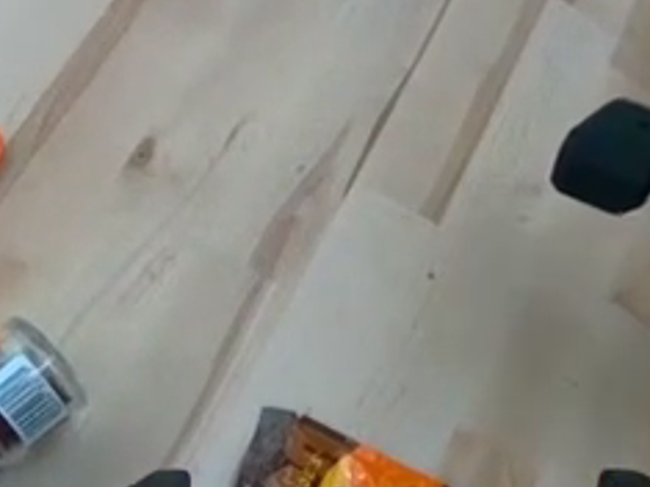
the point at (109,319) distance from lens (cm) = 35
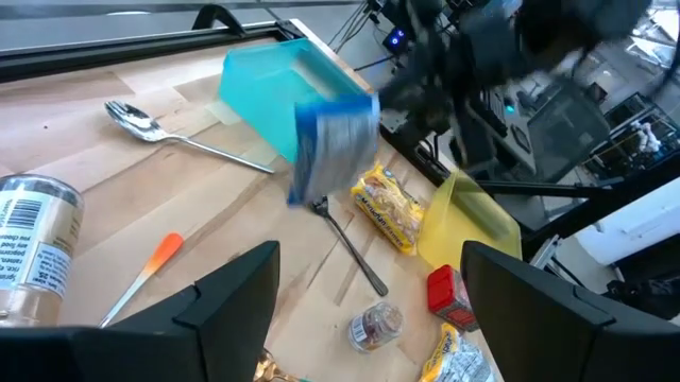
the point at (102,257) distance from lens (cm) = 29
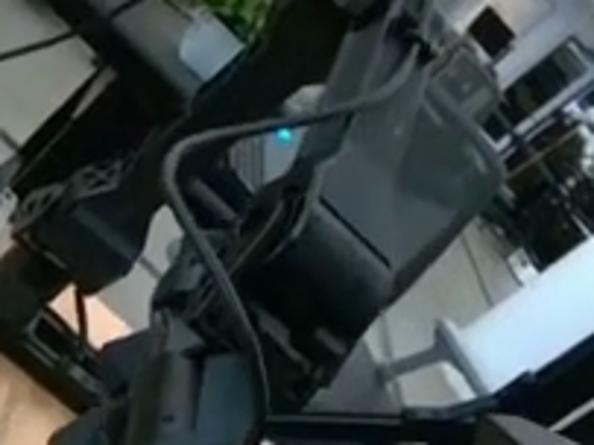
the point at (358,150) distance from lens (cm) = 47
